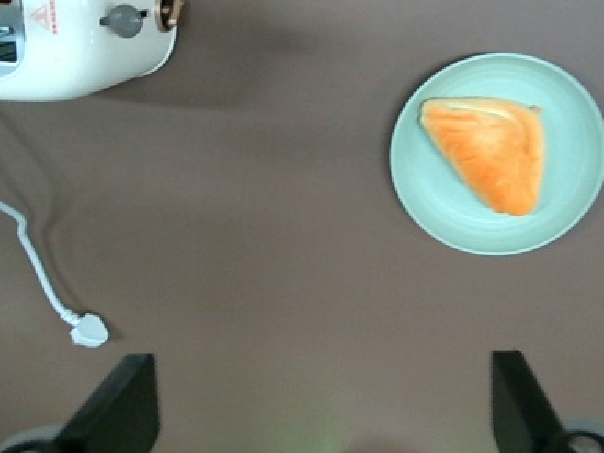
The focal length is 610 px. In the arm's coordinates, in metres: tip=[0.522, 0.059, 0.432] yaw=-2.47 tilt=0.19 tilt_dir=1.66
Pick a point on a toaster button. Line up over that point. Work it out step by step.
Toaster button: pixel (123, 21)
Spot straight below the gripper: (407, 67)
Error right in the picture ≈ -0.197 m
Error up in the picture ≈ 0.058 m
Picture right, in the arm's axes = (cos(yaw), sin(yaw)) = (cos(-2.47), sin(-2.47)) = (-0.783, -0.622)
Picture up, in the arm's axes = (-sin(yaw), cos(yaw)) = (0.622, -0.783)
Move = error right × picture right + error up × picture up = -0.197 × (-0.783, -0.622) + 0.058 × (0.622, -0.783) = (0.190, 0.077) m
Target = tip + move = (0.522, 0.059) + (0.190, 0.077) = (0.712, 0.136) m
Length of the move = √(0.190² + 0.077²) = 0.205 m
Lined up before moving (within 0.02 m)? 0.205 ≥ 0.02, so no
